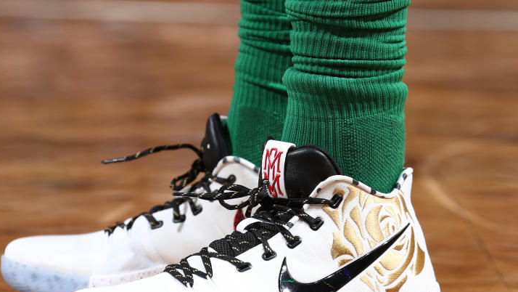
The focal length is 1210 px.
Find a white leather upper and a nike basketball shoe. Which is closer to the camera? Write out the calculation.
White leather upper: pixel (137, 237), depth ≈ 107.6 cm
Nike basketball shoe: pixel (281, 280), depth ≈ 93.2 cm
Compare the depths: 93.2 < 107.6
Closer to the camera: nike basketball shoe
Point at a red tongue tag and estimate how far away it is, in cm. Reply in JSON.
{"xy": [275, 166], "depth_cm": 94.8}
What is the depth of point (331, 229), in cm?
93.5
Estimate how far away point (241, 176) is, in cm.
103.9
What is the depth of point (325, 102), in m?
0.948
